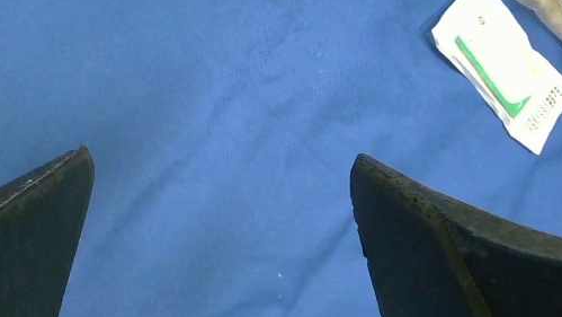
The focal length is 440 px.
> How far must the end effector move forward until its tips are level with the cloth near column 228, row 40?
4.5in
